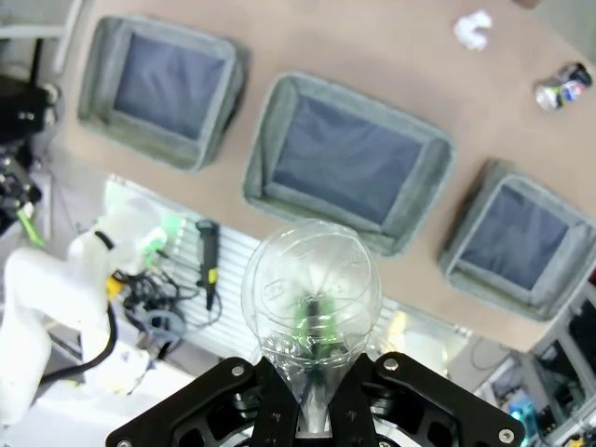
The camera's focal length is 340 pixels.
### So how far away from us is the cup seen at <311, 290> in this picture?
~11.5 centimeters

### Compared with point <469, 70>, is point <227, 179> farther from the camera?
yes

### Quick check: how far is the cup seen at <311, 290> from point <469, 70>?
~52.2 centimeters

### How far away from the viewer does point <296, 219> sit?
~54.7 centimeters

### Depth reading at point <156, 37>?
~51.1 centimeters

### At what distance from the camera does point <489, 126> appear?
~48.8 centimeters

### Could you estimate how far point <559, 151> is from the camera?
~47.3 centimeters

